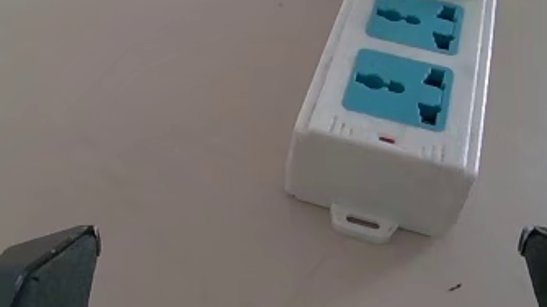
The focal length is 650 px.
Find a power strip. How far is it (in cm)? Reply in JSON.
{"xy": [384, 152], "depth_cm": 19.7}
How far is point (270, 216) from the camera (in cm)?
22.1
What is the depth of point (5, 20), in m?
0.281
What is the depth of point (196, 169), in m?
0.233
